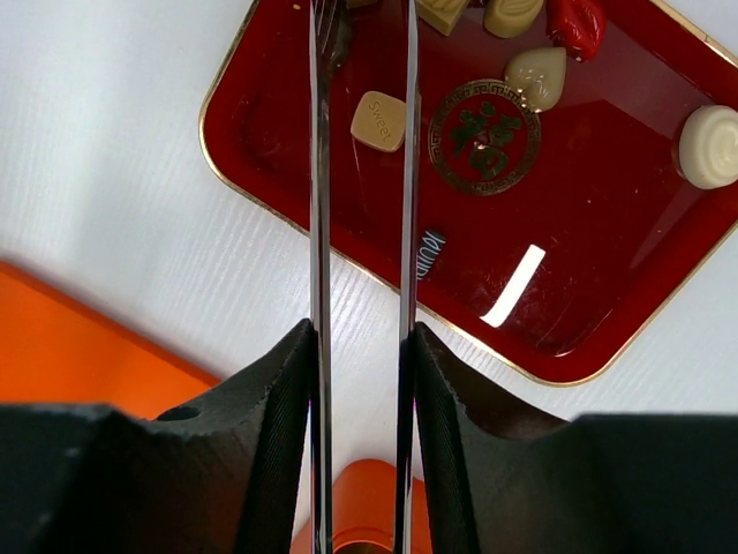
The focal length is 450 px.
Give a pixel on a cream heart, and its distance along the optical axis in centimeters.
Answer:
[540,75], 20.5 centimeters

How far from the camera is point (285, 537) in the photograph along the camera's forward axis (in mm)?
96

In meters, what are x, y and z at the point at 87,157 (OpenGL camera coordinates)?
(-0.151, 0.063, -0.237)

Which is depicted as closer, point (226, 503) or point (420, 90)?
point (226, 503)

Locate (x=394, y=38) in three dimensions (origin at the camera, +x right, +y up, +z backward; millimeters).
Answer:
(11, 111, -211)

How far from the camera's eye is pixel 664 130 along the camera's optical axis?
0.215 metres

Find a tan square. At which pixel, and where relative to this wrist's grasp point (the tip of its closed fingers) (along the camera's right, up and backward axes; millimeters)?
[378,120], offset (7, 91, -62)

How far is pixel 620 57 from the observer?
20.7 cm

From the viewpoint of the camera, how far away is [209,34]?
0.216 m

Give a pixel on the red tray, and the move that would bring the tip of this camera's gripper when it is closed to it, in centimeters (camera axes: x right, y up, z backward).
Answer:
(600, 312), offset (12.7, -0.1, -9.3)

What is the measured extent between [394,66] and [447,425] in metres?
0.183

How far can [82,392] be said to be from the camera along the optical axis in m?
0.278

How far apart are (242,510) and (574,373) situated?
215mm

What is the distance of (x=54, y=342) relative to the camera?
26.9 cm

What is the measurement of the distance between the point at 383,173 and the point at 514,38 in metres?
0.086

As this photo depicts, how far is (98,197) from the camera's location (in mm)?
243

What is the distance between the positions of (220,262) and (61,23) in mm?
138

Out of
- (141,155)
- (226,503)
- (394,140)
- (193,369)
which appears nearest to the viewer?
(226,503)

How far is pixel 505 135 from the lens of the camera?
0.220 m

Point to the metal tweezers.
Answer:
(319, 173)

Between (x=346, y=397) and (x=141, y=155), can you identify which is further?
(x=346, y=397)
